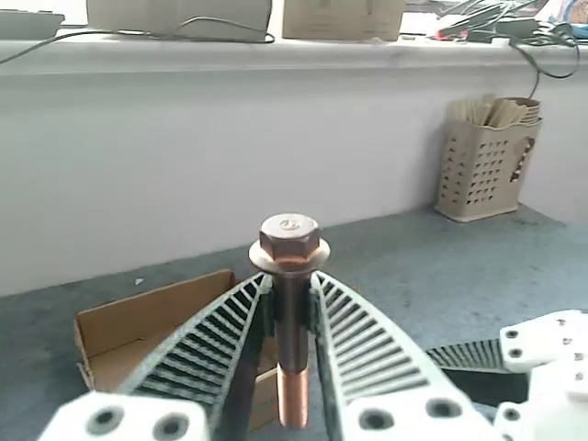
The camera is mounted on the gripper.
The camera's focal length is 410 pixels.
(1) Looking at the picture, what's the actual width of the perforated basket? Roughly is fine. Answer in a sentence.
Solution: The perforated basket is roughly 144 millimetres across.
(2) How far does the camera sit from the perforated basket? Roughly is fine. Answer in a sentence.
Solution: The camera's distance to the perforated basket comes out to 635 millimetres.
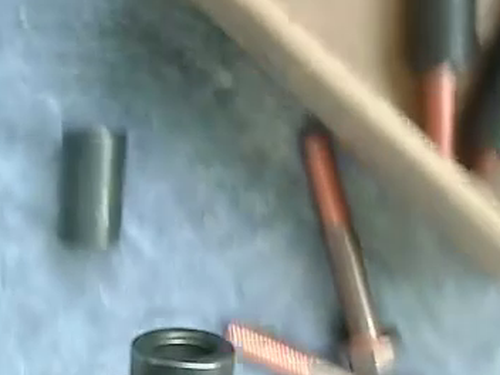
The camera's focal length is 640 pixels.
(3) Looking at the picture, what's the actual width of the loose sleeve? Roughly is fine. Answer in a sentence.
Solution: The loose sleeve is roughly 19 millimetres across.
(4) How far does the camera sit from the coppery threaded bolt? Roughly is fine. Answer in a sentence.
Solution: The camera's distance to the coppery threaded bolt comes out to 189 millimetres.
